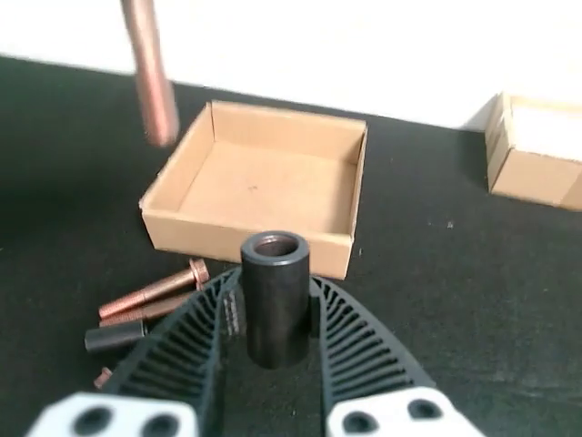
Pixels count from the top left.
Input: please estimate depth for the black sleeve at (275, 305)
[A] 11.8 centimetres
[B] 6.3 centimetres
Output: [A] 11.8 centimetres
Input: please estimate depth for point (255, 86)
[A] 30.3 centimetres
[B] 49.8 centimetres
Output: [B] 49.8 centimetres
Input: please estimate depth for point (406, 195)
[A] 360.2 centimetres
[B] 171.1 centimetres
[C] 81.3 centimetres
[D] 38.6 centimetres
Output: [D] 38.6 centimetres
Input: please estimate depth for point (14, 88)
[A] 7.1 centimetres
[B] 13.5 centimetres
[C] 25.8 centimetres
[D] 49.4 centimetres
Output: [D] 49.4 centimetres
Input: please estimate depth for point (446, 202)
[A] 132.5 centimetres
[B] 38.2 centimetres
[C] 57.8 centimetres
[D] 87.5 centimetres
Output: [B] 38.2 centimetres
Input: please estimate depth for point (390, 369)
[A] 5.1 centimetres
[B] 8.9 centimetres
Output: [B] 8.9 centimetres
